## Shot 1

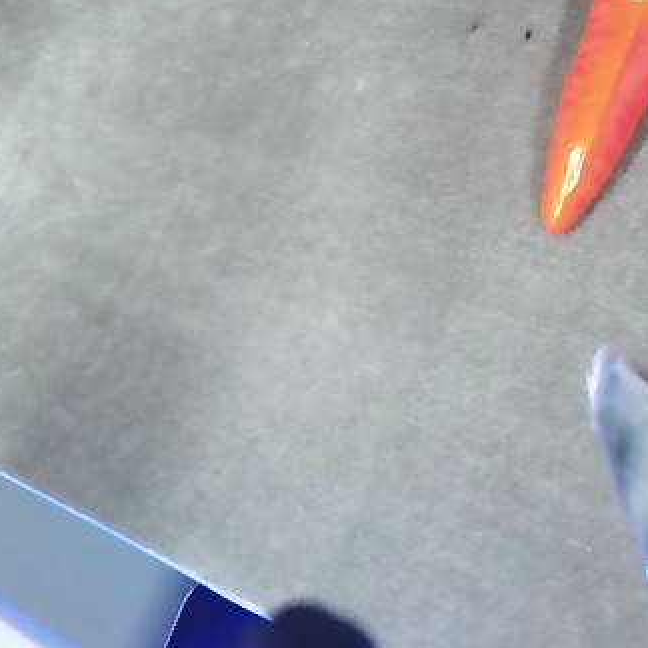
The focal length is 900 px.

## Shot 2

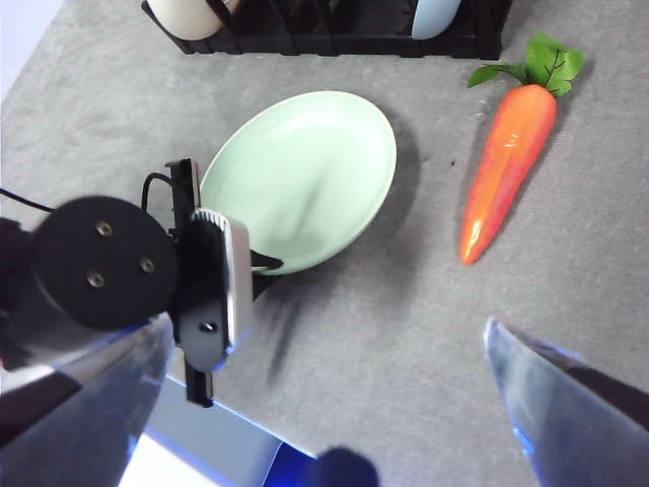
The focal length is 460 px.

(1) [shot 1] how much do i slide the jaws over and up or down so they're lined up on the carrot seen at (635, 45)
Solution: Shift 12.8 centimeters right and 0.5 centimeters up.
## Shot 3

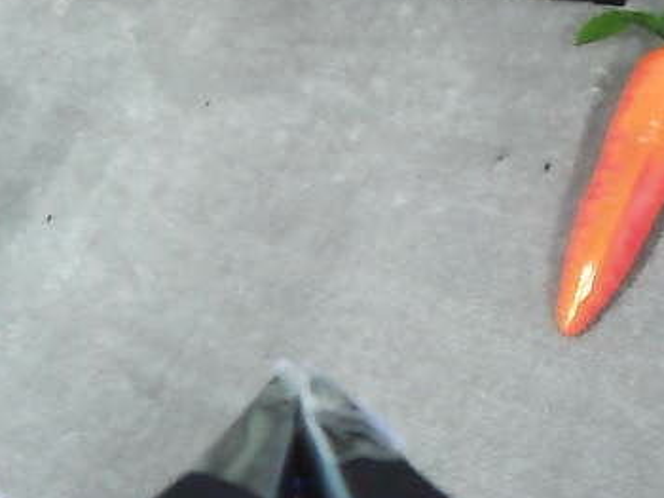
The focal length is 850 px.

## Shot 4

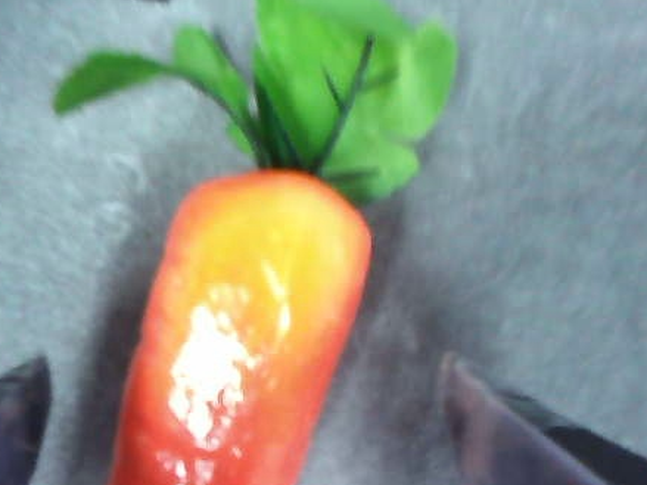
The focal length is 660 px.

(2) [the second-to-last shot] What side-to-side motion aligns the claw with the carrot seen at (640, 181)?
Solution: I'd say 14.8 centimeters right.
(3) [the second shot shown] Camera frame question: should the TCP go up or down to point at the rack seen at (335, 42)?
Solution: Should be up.
